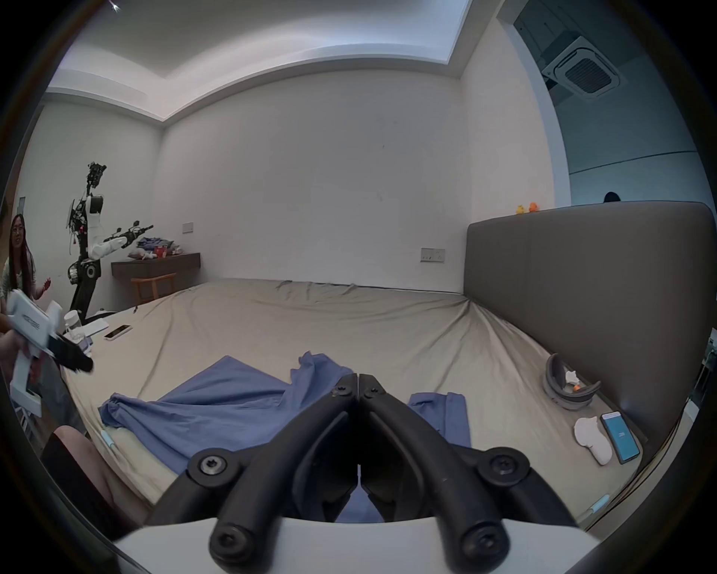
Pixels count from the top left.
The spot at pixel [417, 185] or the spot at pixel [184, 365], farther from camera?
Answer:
the spot at pixel [417, 185]
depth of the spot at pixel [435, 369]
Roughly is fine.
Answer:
0.51m
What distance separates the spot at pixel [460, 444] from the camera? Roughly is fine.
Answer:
0.26m
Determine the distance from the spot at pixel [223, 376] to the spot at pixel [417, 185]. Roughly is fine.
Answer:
1.48m
